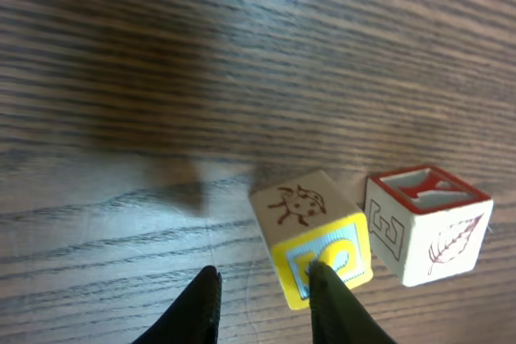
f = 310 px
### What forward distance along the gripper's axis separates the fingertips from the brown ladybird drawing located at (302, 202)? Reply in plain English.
Along the tool axis, the brown ladybird drawing located at (302, 202) sits beyond the tool tip by 1.6 centimetres.

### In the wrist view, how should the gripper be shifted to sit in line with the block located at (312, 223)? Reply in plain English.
Lining the jaws up with the block located at (312, 223) requires a translation of 1.6 centimetres right and 1.9 centimetres up.

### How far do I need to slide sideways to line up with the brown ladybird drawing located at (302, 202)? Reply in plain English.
The left/right displacement of the brown ladybird drawing located at (302, 202) relative to the tool tip is 1.4 centimetres right.

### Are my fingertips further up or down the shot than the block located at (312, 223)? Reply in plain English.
In the shot, the fingertips appear further down.

